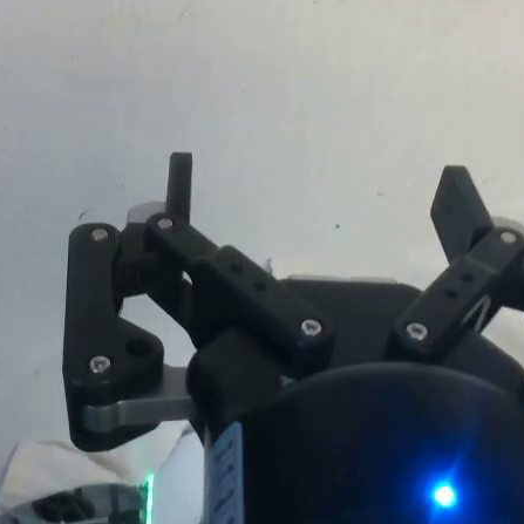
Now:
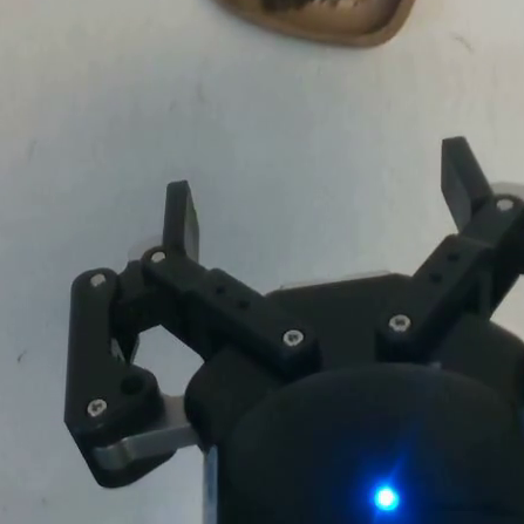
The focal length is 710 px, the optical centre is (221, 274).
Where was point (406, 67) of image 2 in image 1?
[508, 15]
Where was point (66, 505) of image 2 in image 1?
[55, 382]
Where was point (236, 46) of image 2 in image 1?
out of view
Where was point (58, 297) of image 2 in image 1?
[143, 161]
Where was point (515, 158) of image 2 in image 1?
out of view
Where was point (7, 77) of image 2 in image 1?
out of view
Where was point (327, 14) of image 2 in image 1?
out of view
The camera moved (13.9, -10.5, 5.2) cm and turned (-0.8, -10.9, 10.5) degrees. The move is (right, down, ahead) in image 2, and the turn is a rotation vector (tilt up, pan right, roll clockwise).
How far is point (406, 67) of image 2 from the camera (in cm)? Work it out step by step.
In image 1: (508, 15)
Lens distortion: small
Corrected for the turn = (508, 15) rotated by (0.8, 10.9, -10.5) degrees = (621, -88)
Shift in x = 621 - 406 = 215 px
Pixels from centre = 621 - 221 = 400 px
Depth = (focal length * move right - pixels from centre * move ahead) / shift = (710 * 13.9 - 400 * 5.2) / 215 = (9869 - 2080) / 215 = 7789 / 215 = 36.2 cm
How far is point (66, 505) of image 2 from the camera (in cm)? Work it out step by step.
In image 1: (55, 382)
Lens distortion: small
Corrected for the turn = (55, 382) rotated by (0.8, 10.9, -10.5) degrees = (213, 385)
Shift in x = 213 - 66 = 147 px
Pixels from centre = 213 - 221 = -8 px
Depth = (focal length * move right - pixels from centre * move ahead) / shift = (710 * 13.9 - (-8) * 5.2) / 147 = (9869 - (-41.6)) / 147 = 9910.6 / 147 = 67.4 cm
